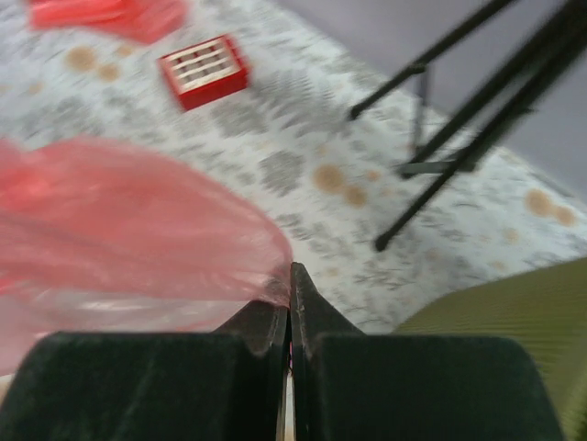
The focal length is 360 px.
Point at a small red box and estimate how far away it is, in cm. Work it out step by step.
Pixel: (206, 71)
Opposite edges: (169, 85), (242, 58)
Span in the image = √((242 - 169)² + (85 - 58)²) = 78 px
Physical span ≈ 9.8 cm
Depth = focal length × physical span / span in the image = 360 × 9.8 / 78 = 45.2 cm
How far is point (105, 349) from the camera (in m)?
0.03
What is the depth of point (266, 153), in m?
0.46
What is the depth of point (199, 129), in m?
0.46
